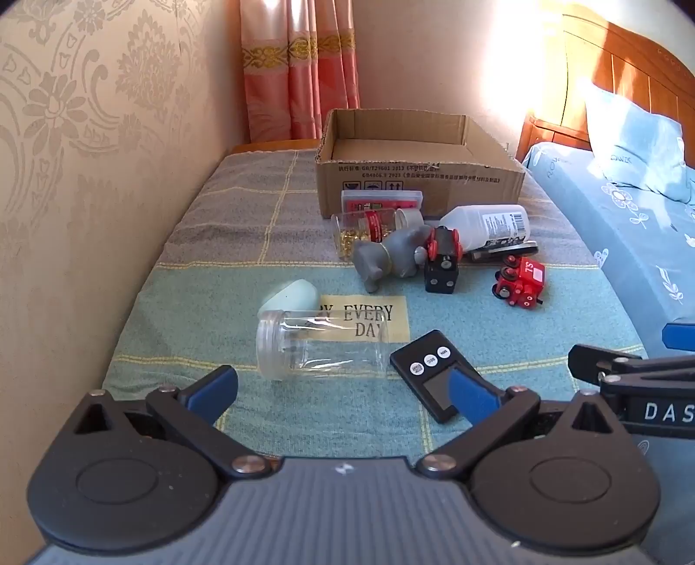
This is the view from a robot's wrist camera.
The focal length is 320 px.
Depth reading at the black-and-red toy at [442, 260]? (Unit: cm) 27.4
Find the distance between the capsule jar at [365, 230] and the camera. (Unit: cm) 31.0
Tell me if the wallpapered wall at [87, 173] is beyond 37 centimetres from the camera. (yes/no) No
